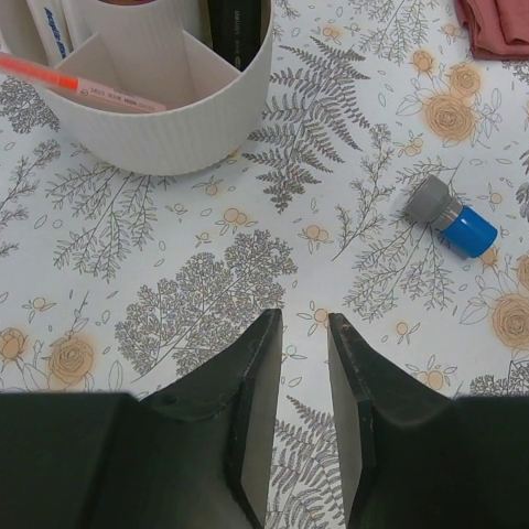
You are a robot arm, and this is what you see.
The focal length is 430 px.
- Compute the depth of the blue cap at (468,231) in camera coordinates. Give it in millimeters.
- 301 millimeters
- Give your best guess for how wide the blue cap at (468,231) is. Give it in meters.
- 0.029 meters
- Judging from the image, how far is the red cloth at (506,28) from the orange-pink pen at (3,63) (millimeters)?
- 368 millimeters
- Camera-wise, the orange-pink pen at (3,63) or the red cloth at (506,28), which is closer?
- the orange-pink pen
